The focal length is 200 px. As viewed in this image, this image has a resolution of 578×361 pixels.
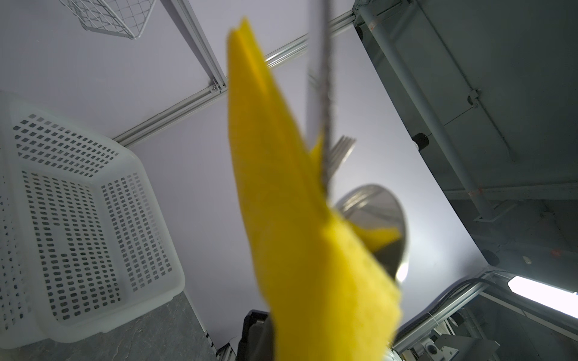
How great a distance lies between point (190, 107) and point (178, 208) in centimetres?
32.9

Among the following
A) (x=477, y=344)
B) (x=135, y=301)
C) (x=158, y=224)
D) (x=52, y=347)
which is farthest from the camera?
(x=477, y=344)

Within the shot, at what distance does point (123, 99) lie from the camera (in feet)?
1.832

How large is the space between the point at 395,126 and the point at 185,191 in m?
0.794

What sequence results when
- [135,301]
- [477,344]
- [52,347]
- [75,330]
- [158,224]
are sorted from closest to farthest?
[75,330], [52,347], [135,301], [158,224], [477,344]

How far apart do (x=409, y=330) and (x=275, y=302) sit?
2.790 feet

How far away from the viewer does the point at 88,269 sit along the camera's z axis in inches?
14.91

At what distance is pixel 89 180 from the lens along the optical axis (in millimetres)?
468

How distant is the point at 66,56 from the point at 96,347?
0.502 meters

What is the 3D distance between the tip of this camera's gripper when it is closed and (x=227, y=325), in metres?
0.737

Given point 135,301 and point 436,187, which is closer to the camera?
point 135,301

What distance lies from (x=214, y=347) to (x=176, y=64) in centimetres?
78.1

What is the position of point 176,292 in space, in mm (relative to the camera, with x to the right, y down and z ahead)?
(-232, 214, 404)

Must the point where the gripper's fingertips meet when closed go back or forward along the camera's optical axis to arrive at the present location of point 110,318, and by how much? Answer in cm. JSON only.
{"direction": "forward", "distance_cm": 17.2}

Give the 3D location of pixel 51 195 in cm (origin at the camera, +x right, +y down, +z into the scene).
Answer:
(-45.2, 3.1, 38.0)

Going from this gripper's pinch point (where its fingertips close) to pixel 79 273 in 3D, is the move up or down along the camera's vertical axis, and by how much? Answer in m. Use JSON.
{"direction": "down", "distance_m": 0.109}

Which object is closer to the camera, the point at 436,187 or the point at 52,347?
the point at 52,347

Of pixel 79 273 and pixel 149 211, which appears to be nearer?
pixel 79 273

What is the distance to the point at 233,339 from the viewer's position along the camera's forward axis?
0.668m

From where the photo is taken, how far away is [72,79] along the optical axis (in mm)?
440

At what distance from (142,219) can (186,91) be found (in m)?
0.411

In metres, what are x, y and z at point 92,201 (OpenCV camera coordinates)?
(-0.452, 0.051, 0.457)

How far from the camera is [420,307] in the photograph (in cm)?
71.5

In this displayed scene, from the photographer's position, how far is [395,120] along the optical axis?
770mm

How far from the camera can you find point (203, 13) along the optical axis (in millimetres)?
464

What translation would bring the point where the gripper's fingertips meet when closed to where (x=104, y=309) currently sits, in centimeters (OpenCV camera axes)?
(-34.1, 17.3, 27.4)

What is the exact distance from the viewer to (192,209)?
0.699 metres
